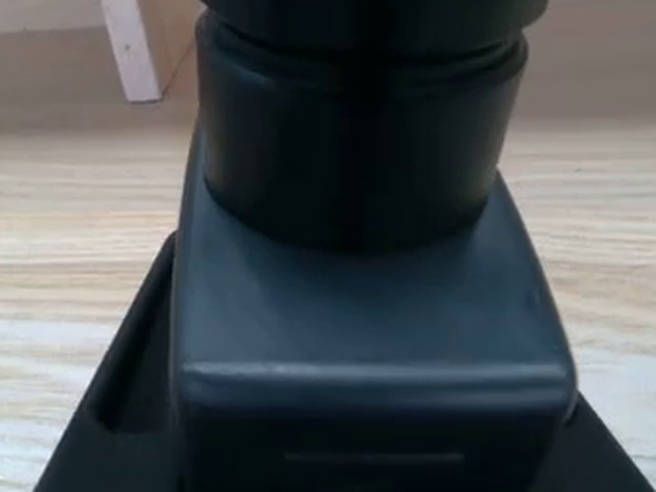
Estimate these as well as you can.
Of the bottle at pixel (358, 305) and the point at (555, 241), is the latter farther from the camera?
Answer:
yes
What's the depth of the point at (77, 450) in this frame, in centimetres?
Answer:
7.3
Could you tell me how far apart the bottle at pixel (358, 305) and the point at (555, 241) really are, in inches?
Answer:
6.7
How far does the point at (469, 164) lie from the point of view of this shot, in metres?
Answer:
0.068
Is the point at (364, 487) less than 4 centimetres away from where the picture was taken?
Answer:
no
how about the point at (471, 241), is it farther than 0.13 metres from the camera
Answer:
no
